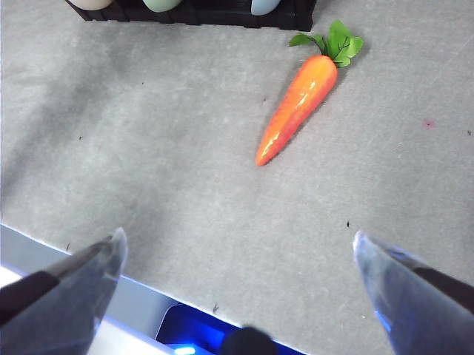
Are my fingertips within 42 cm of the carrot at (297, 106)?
Yes
